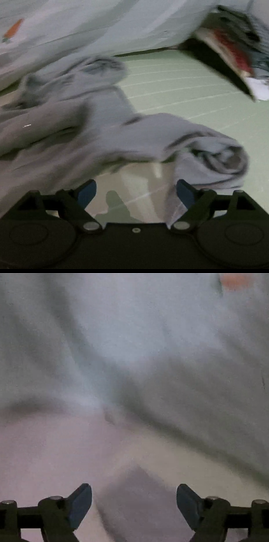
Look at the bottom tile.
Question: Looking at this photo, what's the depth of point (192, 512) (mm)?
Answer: Somewhere near 98mm.

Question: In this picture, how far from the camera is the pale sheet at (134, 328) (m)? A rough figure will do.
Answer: Somewhere near 0.38m.

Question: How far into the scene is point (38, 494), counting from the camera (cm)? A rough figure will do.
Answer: I'd estimate 29cm.

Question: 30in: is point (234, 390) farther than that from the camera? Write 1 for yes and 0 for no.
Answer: 0

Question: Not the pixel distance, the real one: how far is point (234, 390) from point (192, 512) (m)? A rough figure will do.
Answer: Roughly 0.31m in a straight line.

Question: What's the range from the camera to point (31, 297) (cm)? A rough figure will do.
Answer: The camera is 33cm from point (31, 297).

